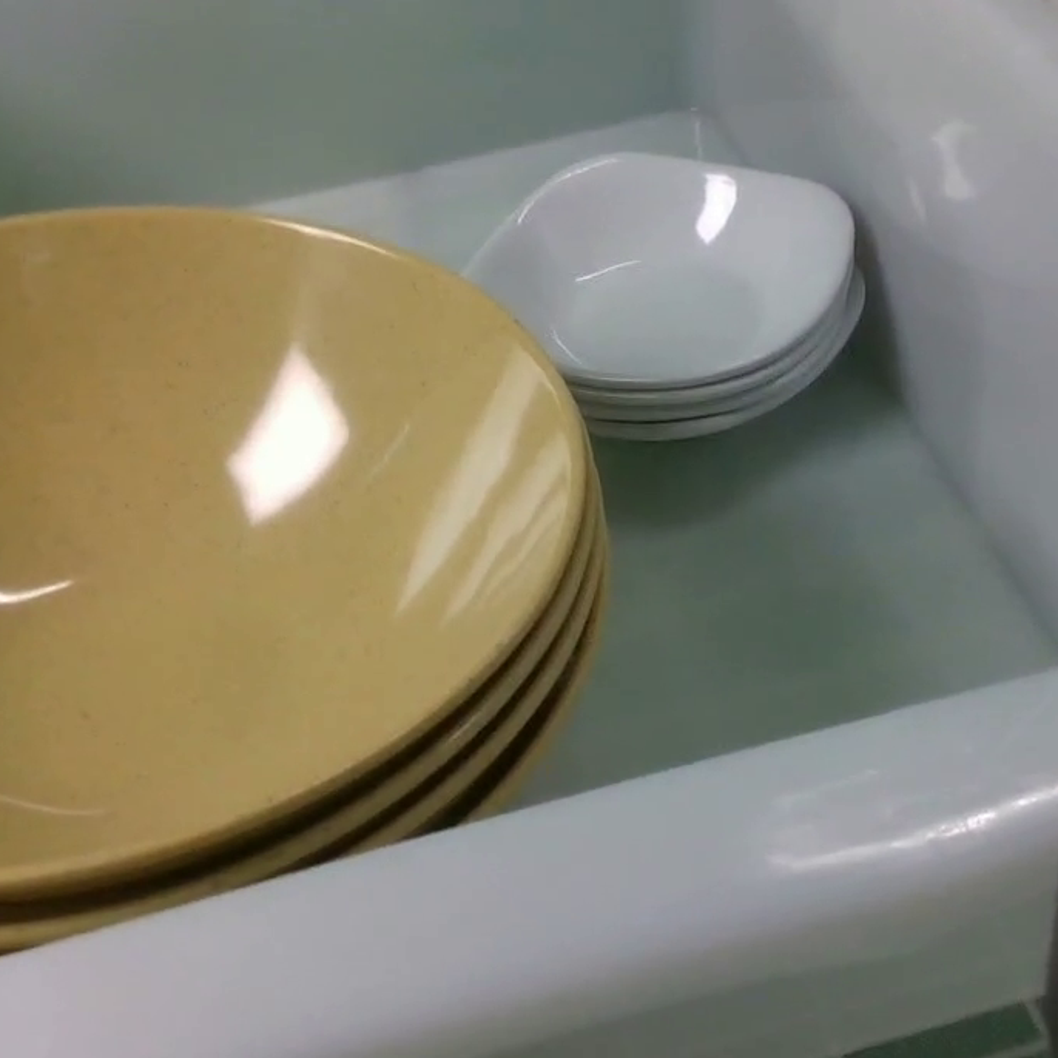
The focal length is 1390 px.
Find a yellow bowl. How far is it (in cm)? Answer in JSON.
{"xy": [127, 468], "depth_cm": 38.4}
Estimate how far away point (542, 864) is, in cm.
20.9
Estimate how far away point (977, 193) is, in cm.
40.0
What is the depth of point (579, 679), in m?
0.304
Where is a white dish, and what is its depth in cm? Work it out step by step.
Position in the image: (668, 259)
Edges: (480, 251), (837, 296)
Apparent span = √((837 - 480)² + (296 - 251)²) = 360 px
Physical span ≈ 12.7 cm
Depth = focal length × physical span / apparent span = 1390 × 12.7 / 360 = 49.0 cm
